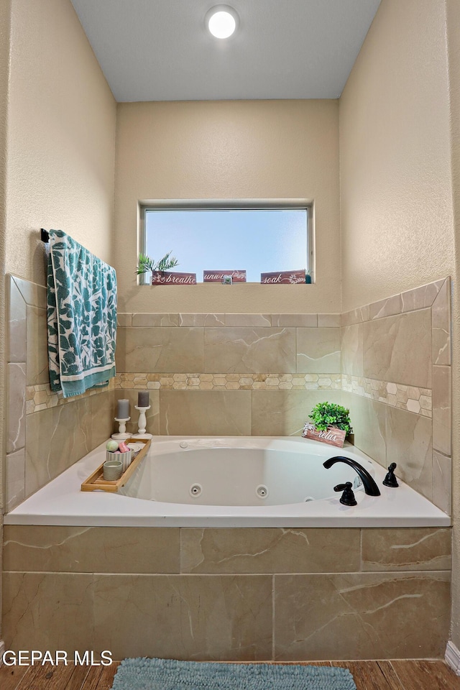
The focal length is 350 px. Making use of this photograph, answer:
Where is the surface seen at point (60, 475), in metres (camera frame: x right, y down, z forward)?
(-0.75, 0.58, 1.57)

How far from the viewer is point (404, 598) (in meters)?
1.19

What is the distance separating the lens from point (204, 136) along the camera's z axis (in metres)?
2.32

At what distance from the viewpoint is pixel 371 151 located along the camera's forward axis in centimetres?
181

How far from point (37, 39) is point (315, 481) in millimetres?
2355

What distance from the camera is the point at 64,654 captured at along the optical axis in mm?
1184

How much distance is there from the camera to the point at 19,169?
1286 mm

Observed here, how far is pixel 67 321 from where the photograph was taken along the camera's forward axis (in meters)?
1.45

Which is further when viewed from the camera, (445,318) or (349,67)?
(349,67)

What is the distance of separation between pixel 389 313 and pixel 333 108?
158 centimetres

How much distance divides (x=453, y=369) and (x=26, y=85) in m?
1.84

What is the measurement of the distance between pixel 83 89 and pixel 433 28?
1601mm

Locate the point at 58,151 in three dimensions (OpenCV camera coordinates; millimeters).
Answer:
(-760, -858, 1564)

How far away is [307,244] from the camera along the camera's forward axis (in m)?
2.42

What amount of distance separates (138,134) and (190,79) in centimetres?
47

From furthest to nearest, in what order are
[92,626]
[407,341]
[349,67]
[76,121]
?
[349,67] → [76,121] → [407,341] → [92,626]

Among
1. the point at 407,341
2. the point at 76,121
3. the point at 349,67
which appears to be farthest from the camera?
the point at 349,67

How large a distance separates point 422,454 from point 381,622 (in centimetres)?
59

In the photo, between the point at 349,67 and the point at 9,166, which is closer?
the point at 9,166

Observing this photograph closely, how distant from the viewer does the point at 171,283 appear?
2.34 metres

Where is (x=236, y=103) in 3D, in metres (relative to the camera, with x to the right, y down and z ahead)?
(0.04, -1.59, 2.33)

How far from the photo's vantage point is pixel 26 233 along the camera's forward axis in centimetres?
134

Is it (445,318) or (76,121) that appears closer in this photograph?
(445,318)
